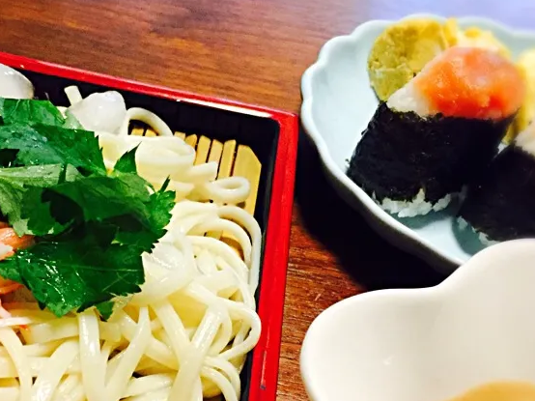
From this vantage point, how far off is the sushi roll seen at (436, 130)? Use a full sentence.
Answer:
The camera is separated from the sushi roll seen at (436, 130) by 29.0 centimetres.
Along the viewing direction, how far away is the surface at (483, 270)? Use a full sentence.
Answer:
The camera is separated from the surface at (483, 270) by 23.8 centimetres.
Estimate the camera's range to the nori seaweed strip seen at (422, 154). Use a full sentence.
Answer:
The camera is separated from the nori seaweed strip seen at (422, 154) by 29.5 centimetres.
I want the one farther from the camera, the surface at (15, 175) or the surface at (416, 39). Use a full sentence.
Answer:
Looking at the surface at (15, 175) and the surface at (416, 39), the one further back is the surface at (416, 39).
How far are the sushi roll seen at (436, 130) and the nori seaweed strip seen at (422, 154) from each other? Use a full sentence.
Answer:
Between the sushi roll seen at (436, 130) and the nori seaweed strip seen at (422, 154), the distance is 0.9 centimetres.
Estimate the camera's range to the surface at (218, 112). Use a full sentence.
Answer:
From the lens, the surface at (218, 112) is about 31.6 centimetres away.
Not the pixel distance, the real one: how far is the surface at (15, 175) from the surface at (483, 270)? Use a full sentence.
Answer:
From the surface at (15, 175) to the surface at (483, 270) it is 13.1 centimetres.
